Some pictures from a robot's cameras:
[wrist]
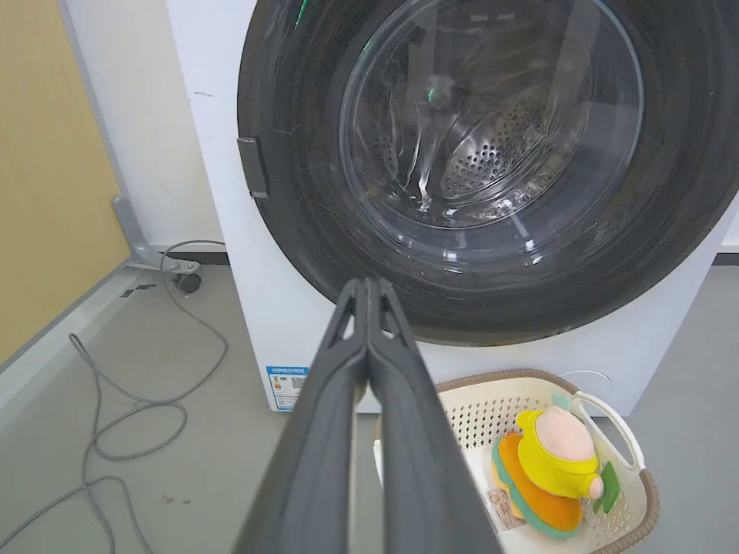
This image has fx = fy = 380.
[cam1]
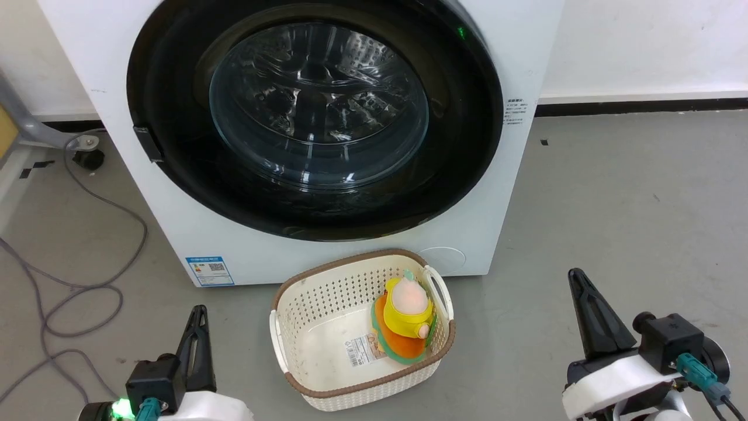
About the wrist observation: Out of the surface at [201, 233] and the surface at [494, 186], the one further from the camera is the surface at [201, 233].
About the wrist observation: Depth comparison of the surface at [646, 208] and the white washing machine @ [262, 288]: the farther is the white washing machine @ [262, 288].
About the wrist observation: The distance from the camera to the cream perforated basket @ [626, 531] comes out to 15.1 inches.
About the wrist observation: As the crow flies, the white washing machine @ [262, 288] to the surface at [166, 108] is 27.1 inches.
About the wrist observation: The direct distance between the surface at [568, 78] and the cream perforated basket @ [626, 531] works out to 19.0 inches.
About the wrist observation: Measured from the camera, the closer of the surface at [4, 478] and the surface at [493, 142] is the surface at [493, 142].
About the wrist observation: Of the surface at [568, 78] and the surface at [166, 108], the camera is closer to the surface at [568, 78].
